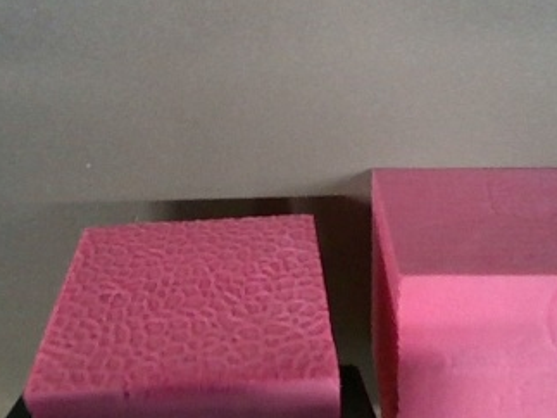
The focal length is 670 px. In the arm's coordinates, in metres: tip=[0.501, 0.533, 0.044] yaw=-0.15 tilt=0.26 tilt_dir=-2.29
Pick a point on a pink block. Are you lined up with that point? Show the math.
Pink block: at (183, 386)
Where the gripper would land: (199, 391)
Offset right in the image ≈ 0.004 m
Offset up in the image ≈ 0.028 m
Image right, in the arm's axes = (cos(yaw), sin(yaw)) = (cos(-0.15), sin(-0.15)) = (0.989, -0.149)
Image up, in the arm's axes = (-sin(yaw), cos(yaw)) = (0.149, 0.989)
Move = offset right × image right + offset up × image up = 0.004 × (0.989, -0.149) + 0.028 × (0.149, 0.989) = (0.008, 0.027) m
Target = tip + move = (0.501, 0.533) + (0.008, 0.027) = (0.509, 0.560) m
Length of the move = √(0.008² + 0.027²) = 0.028 m
Lined up (within 0.02 m)? 0.028 ≥ 0.02, so no
